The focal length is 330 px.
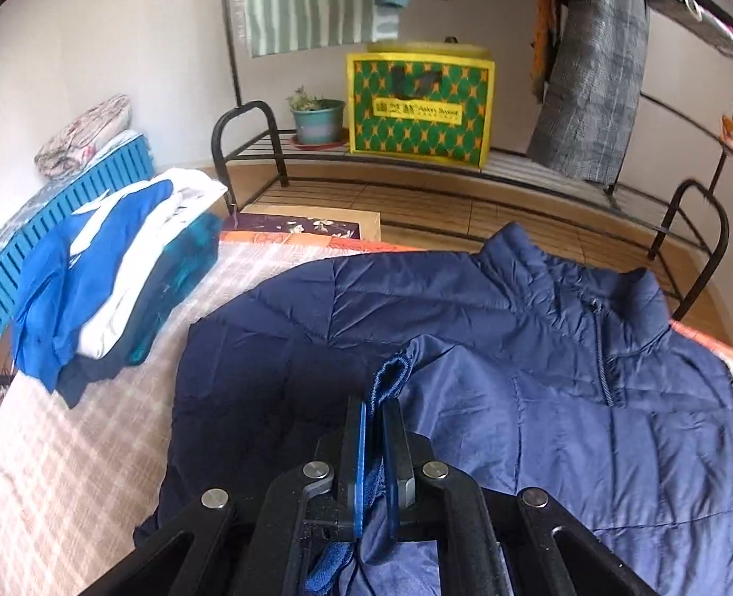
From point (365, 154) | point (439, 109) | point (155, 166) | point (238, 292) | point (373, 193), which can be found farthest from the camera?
point (155, 166)

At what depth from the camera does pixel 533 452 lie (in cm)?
18.2

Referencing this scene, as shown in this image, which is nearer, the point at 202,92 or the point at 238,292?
the point at 238,292

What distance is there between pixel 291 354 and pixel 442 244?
0.69m

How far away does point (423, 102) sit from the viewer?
2.060 feet

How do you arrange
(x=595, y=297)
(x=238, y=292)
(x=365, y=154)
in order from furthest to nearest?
1. (x=365, y=154)
2. (x=238, y=292)
3. (x=595, y=297)

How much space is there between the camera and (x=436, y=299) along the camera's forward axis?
28.5 centimetres

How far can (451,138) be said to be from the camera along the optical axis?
0.67 meters

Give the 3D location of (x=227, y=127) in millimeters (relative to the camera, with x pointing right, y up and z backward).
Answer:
(-661, 827, -1320)

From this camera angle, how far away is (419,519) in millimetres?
63

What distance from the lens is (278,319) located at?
10.99 inches

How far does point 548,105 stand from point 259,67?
39.80 inches

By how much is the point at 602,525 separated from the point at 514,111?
1.02m

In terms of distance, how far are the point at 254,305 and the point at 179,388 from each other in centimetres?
10.3

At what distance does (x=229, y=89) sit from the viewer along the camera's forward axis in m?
1.17

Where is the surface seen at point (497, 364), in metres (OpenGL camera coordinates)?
(0.101, -0.050, -0.234)

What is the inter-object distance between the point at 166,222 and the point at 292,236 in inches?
6.87

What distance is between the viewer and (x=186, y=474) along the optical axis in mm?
181

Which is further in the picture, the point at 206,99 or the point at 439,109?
the point at 206,99

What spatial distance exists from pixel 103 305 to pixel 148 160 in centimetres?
189.3

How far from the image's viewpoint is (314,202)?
1.04m

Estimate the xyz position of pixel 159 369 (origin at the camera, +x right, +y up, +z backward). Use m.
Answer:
(-0.215, -0.071, -0.285)

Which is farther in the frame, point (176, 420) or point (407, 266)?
point (407, 266)
